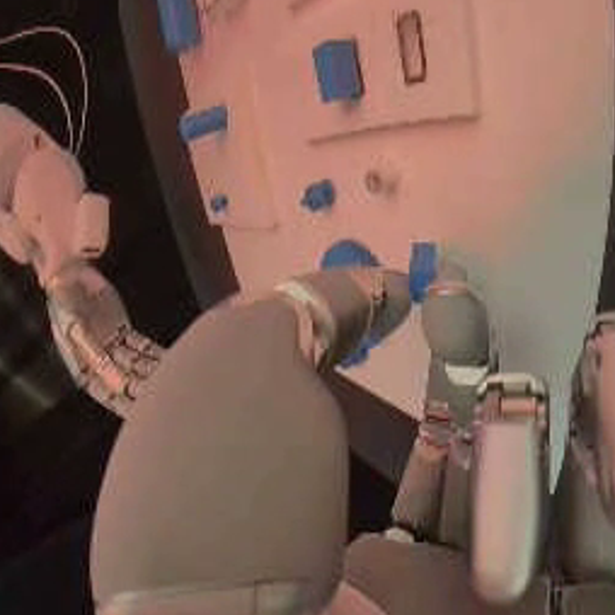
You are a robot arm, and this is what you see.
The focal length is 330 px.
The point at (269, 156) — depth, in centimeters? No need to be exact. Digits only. 24
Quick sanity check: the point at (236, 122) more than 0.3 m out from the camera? No
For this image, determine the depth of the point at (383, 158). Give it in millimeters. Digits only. 159
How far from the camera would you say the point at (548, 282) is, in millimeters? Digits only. 109
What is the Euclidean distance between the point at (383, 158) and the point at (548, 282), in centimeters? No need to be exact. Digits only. 9
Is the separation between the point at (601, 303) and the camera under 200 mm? Yes
